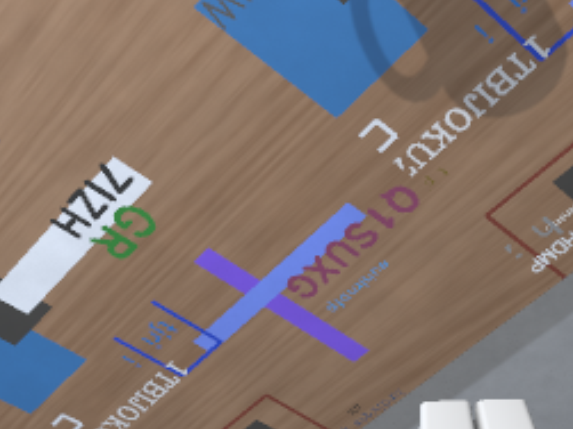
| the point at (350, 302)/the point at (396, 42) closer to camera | the point at (396, 42) |
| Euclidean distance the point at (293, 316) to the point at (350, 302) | 4.6cm |
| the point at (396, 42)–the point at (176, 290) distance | 25.5cm |
